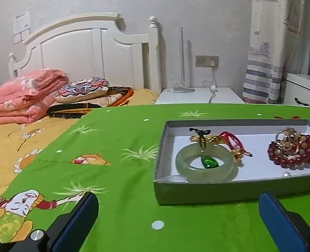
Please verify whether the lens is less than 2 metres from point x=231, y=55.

yes

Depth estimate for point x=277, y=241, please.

0.074 metres

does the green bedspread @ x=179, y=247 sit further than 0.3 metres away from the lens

no

